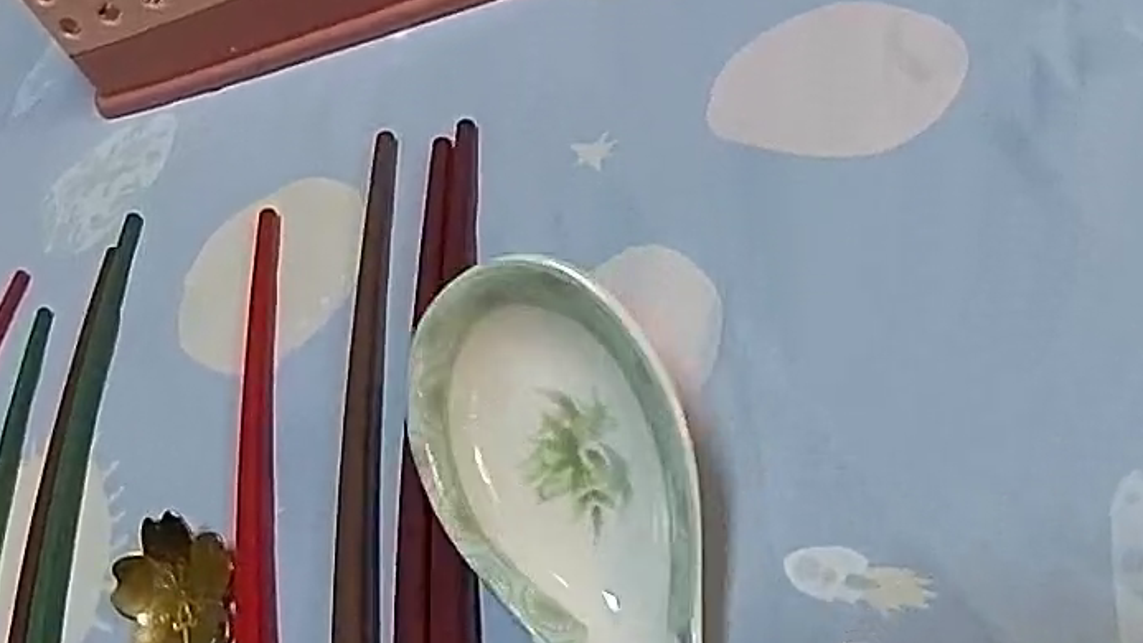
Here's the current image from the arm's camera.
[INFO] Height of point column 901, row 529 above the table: 0cm
